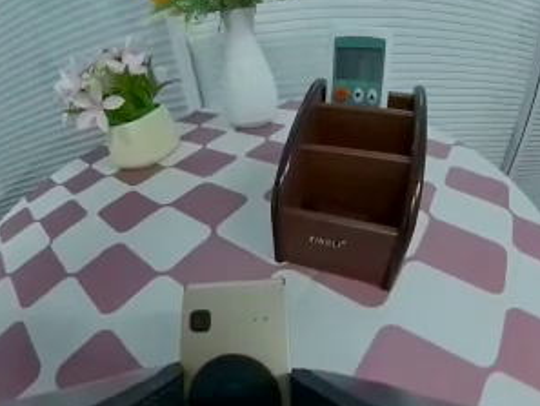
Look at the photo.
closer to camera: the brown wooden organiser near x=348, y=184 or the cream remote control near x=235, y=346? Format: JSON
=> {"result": "cream remote control"}
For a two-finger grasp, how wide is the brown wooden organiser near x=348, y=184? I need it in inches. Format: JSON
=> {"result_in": 3.9}
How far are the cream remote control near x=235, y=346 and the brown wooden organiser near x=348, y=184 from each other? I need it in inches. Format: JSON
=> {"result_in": 6.6}
